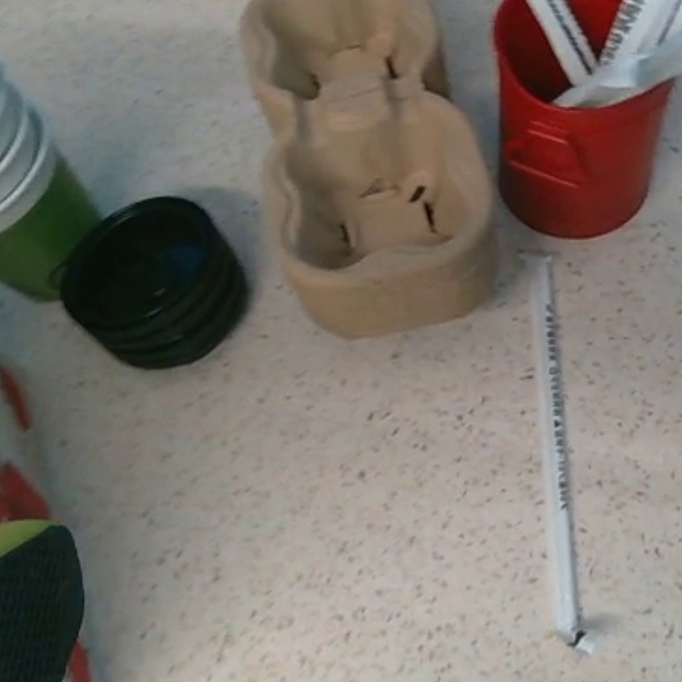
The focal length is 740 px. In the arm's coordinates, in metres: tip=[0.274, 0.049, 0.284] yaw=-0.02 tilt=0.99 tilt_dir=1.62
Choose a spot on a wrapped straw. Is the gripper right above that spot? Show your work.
Wrapped straw: at (559, 446)
Where the gripper would land: (496, 664)
Offset right in the picture ~ 0.037 m
Offset up in the picture ~ 0.099 m
Picture right, in the arm's axes = (cos(yaw), sin(yaw)) = (cos(-0.02), sin(-0.02)) = (1.000, -0.020)
Picture up, in the arm's axes = (-sin(yaw), cos(yaw)) = (0.020, 1.000)
Move = offset right * picture right + offset up * picture up = 0.037 * (1.000, -0.020) + 0.099 * (0.020, 1.000) = (0.039, 0.098) m
New position = tip + move = (0.274, 0.049) + (0.039, 0.098) = (0.313, 0.147) m
Distance to move = sqrt(0.039**2 + 0.098**2) = 0.105 m
Lined up (within 0.02 m)? 0.105 >= 0.02, so no
